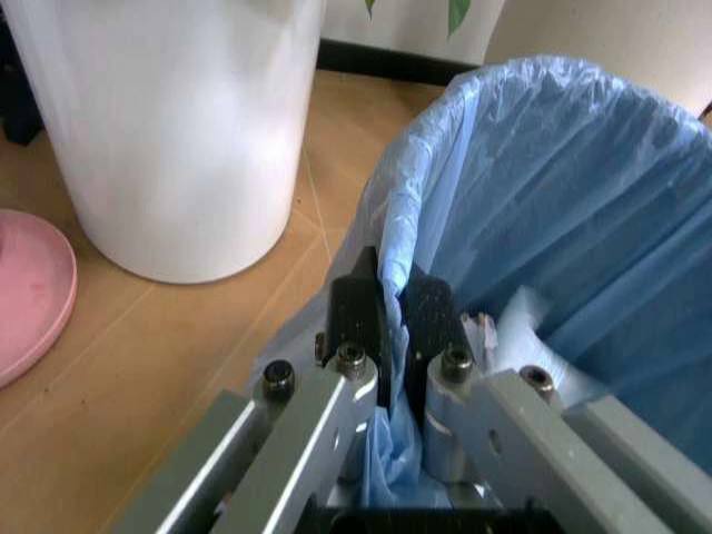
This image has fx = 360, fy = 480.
Estimate how far the spot at 175,108 lies from the spot at 498,46 in the physical scene. About 641 mm apart.
How far apart, point to point, are the spot at 347,287 and the spot at 278,43? 342 mm
Estimate the camera's range to the spot at 175,108. About 370 mm from the camera.
Can you tell if the spot at 278,43 is more than 700 mm away from the camera? no
Depth to the spot at 498,46, please. Depth: 732 mm.
